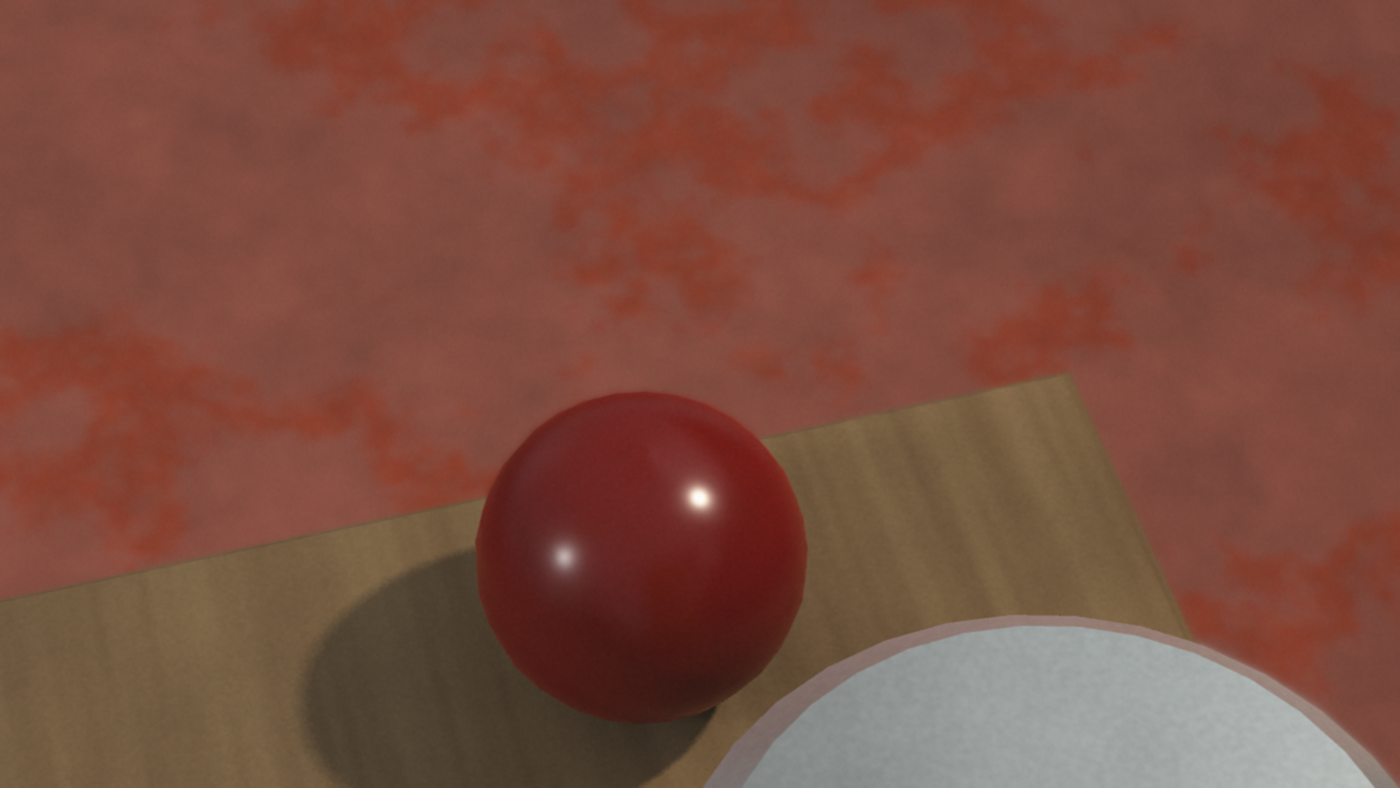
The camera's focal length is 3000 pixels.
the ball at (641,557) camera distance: 0.37 m
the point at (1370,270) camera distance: 1.50 m
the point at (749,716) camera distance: 0.40 m
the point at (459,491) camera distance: 1.41 m
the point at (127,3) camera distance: 1.62 m
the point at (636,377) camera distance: 1.45 m
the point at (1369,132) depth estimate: 1.56 m
